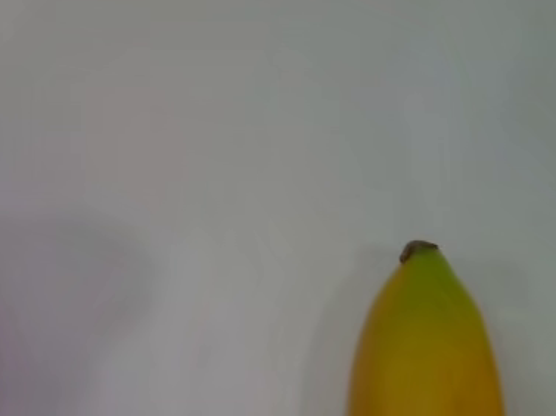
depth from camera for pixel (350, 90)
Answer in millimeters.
267 mm
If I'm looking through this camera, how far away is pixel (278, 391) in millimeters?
231 mm
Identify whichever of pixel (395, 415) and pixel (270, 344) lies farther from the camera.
pixel (270, 344)
